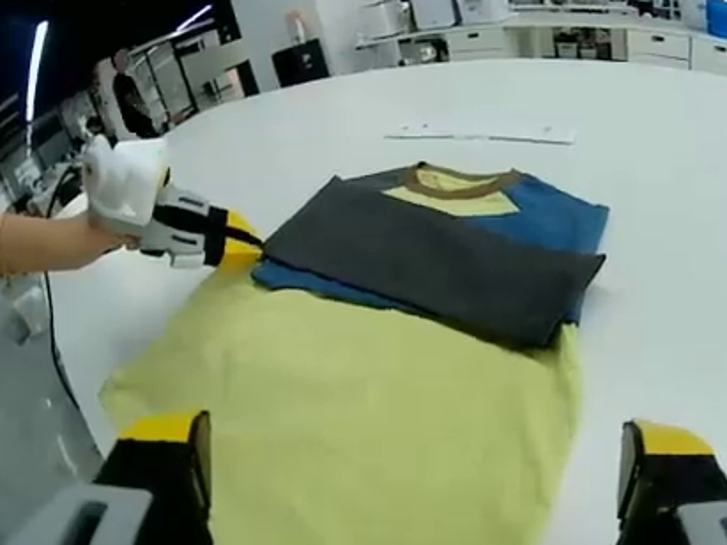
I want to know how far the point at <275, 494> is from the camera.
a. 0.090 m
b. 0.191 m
b
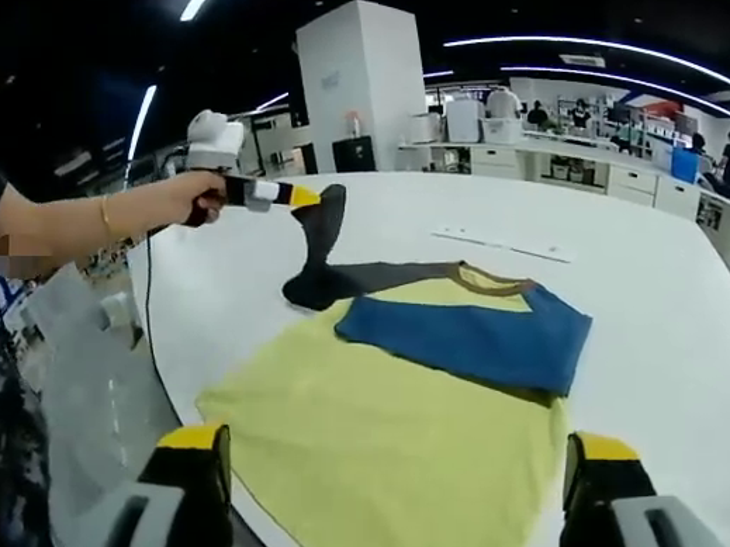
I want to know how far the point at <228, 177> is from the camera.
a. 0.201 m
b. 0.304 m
b
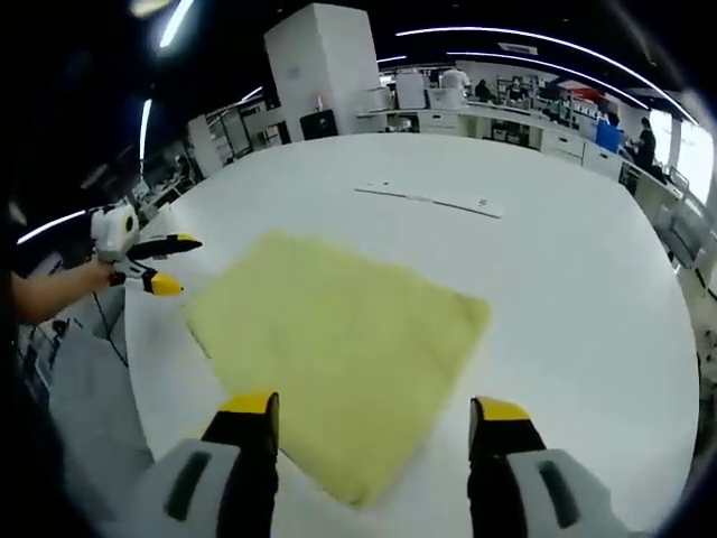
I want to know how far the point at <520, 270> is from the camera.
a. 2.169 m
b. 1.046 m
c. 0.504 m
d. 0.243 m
d
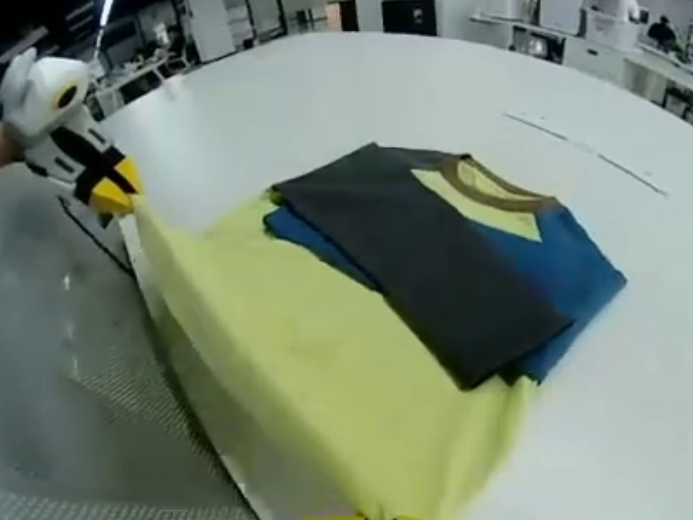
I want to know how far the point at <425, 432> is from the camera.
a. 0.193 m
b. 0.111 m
a
